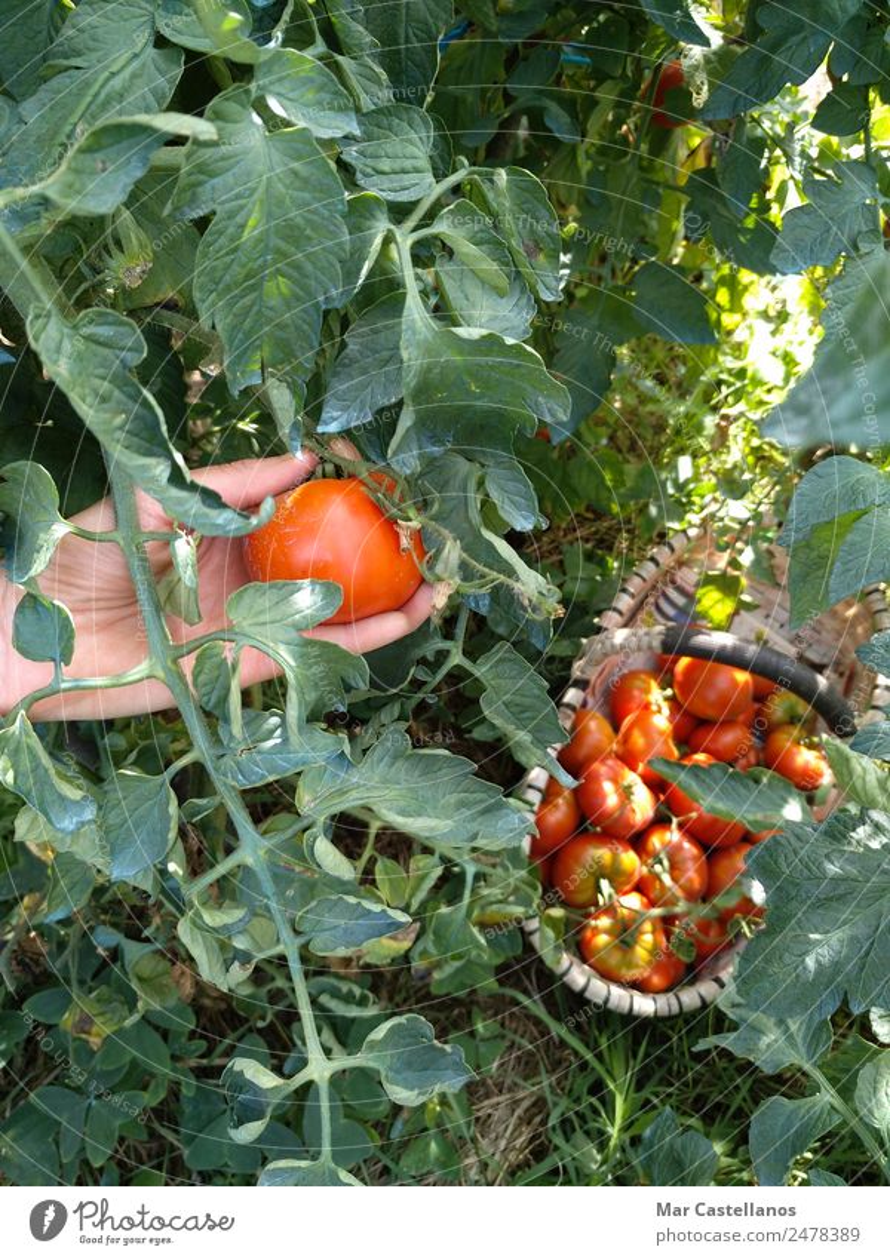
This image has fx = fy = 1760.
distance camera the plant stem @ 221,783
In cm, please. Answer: 80.8 centimetres
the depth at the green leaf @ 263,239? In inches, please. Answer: 28.7 inches
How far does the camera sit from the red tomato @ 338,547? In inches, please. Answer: 34.6 inches
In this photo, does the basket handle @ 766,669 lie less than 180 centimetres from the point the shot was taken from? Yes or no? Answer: yes
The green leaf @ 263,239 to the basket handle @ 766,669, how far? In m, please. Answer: 0.725 metres
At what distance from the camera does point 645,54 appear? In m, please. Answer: 1.054 metres
